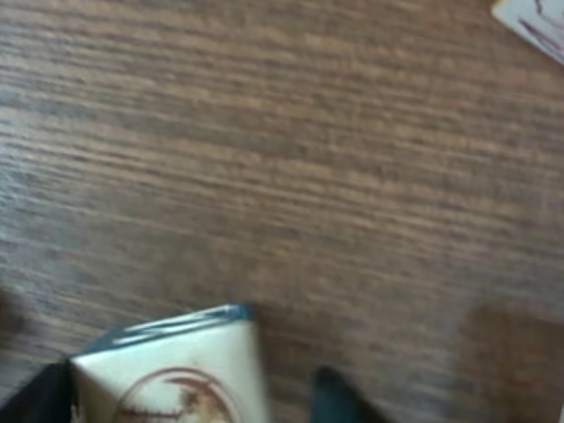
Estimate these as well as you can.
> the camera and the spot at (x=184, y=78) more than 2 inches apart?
Yes.
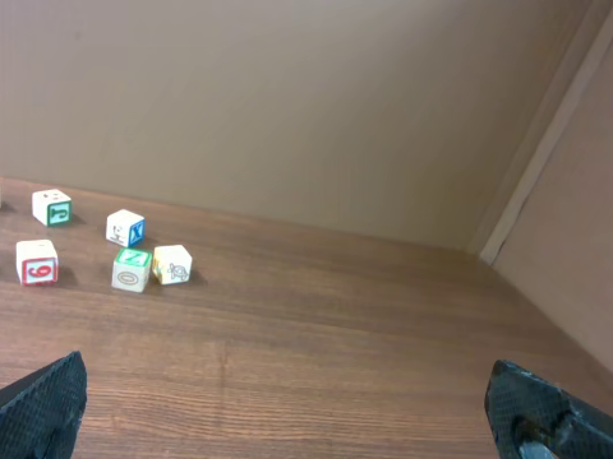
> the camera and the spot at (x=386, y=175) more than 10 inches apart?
Yes.
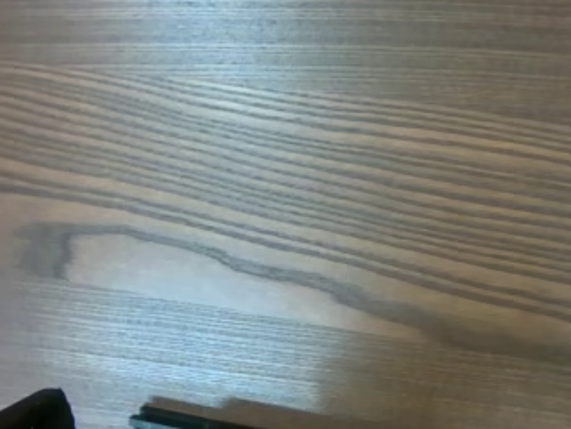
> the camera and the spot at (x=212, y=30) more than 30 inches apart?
No.
